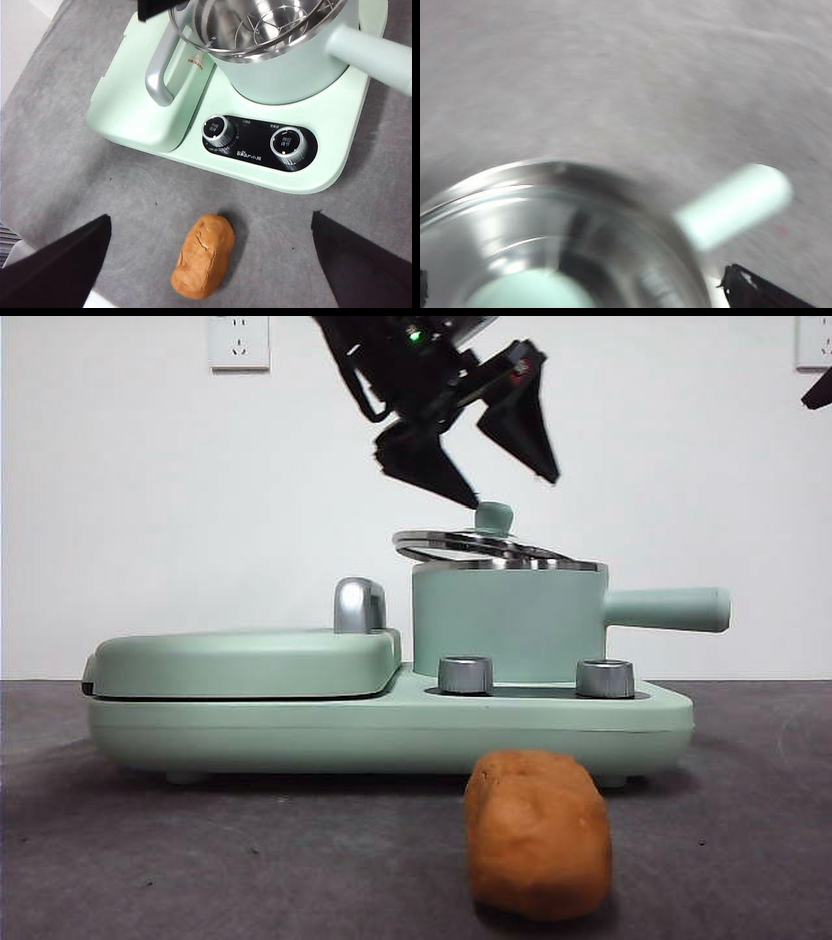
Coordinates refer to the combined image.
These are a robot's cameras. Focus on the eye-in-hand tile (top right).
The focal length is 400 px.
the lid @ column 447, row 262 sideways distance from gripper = Left by 65 mm.
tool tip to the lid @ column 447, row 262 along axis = 69 mm.
